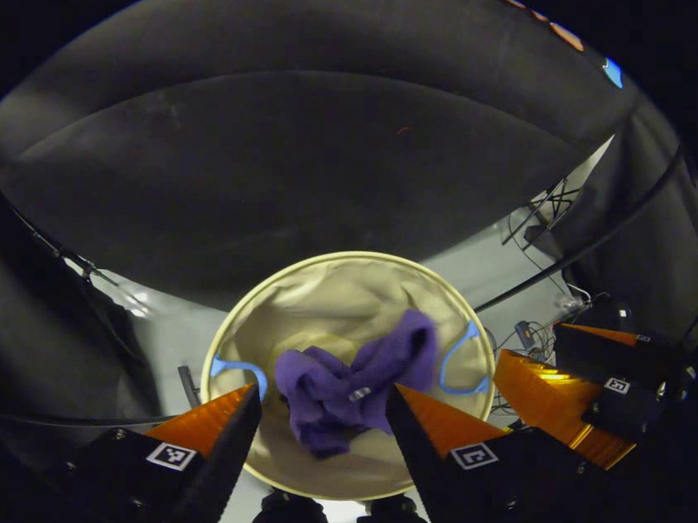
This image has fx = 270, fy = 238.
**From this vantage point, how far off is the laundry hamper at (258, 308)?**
29.6 centimetres

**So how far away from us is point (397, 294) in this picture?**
40.8 centimetres

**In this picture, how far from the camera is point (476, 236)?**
99.7 centimetres

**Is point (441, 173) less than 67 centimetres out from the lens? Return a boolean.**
true

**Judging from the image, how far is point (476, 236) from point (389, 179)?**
73.4 centimetres

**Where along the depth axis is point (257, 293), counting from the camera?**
27.0 centimetres

